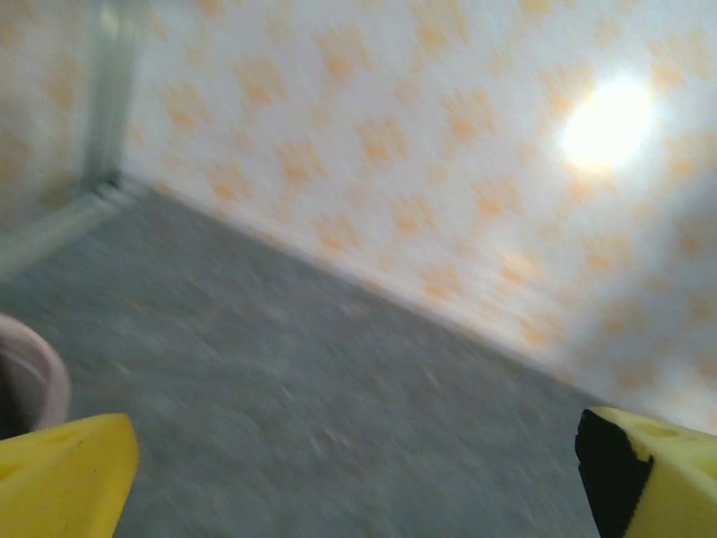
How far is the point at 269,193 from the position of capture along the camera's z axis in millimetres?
524

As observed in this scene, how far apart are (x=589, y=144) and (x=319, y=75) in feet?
0.939

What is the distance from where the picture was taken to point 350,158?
0.491 metres

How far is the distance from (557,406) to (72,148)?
61.0 centimetres

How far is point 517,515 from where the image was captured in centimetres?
36.1

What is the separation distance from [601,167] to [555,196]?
0.052 meters

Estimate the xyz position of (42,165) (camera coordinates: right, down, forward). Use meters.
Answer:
(-0.311, -0.105, 0.437)

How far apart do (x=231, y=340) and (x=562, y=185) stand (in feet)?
1.232

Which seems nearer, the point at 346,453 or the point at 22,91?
the point at 346,453

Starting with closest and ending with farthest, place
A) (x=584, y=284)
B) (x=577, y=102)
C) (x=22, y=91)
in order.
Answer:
(x=22, y=91), (x=577, y=102), (x=584, y=284)

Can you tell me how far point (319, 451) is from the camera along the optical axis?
1.097 feet

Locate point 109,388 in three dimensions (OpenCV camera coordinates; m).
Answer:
(-0.171, 0.083, 0.306)

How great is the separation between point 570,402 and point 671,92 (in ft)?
1.146

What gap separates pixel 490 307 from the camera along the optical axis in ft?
1.815

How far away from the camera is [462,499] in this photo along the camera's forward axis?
13.83 inches

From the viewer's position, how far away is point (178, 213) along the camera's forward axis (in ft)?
1.665

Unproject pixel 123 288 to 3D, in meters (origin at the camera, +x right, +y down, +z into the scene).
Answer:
(-0.201, 0.016, 0.384)

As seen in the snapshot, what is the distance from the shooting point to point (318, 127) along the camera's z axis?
47.9 centimetres

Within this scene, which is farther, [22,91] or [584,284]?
[584,284]

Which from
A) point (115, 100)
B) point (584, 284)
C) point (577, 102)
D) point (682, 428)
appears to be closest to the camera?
point (682, 428)

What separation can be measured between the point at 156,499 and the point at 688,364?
0.615m

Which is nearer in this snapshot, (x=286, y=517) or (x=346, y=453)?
(x=286, y=517)

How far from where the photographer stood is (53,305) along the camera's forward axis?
34.1 centimetres
